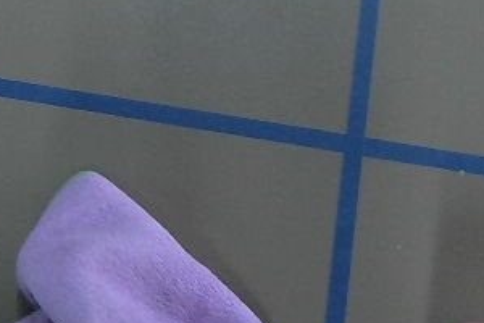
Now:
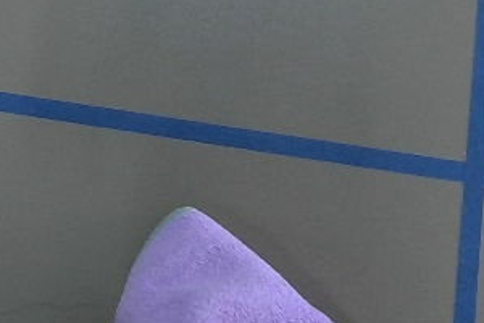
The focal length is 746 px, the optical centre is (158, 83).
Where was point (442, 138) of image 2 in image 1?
[326, 112]
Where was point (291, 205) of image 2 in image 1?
[185, 172]
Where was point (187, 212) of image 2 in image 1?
[88, 175]
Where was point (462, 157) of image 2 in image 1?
[343, 130]
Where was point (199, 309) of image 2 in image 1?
[80, 254]
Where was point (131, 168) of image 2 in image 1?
[41, 137]
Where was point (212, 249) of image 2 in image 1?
[105, 207]
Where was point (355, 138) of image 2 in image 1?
[247, 111]
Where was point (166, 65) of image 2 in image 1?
[77, 44]
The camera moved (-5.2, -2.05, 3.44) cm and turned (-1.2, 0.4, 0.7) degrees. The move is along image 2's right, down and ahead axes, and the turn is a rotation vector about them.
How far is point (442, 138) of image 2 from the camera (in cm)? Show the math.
Match in image 1: (326, 112)
Lens distortion: small
Without the rotation = (326, 112) rotated by (1.2, -0.4, -0.7) degrees = (321, 94)
Parallax in x = 321 - 442 = -121 px
Pixels from centre = 321 - 158 = 163 px
Depth = (focal length * move right - pixels from centre * move ahead) / parallax = (746 * (-5.2) - 163 * 3.44) / (-121) = (-3879.2 - 560.72) / (-121) = -4439.92 / (-121) = 36.7 cm
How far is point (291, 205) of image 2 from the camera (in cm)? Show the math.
Match in image 1: (185, 172)
Lens distortion: small
Without the rotation = (185, 172) rotated by (1.2, -0.4, -0.7) degrees = (181, 156)
Parallax in x = 181 - 291 = -110 px
Pixels from centre = 181 - 158 = 23 px
Depth = (focal length * move right - pixels from centre * move ahead) / parallax = (746 * (-5.2) - 23 * 3.44) / (-110) = (-3879.2 - 79.12) / (-110) = -3958.32 / (-110) = 36.0 cm
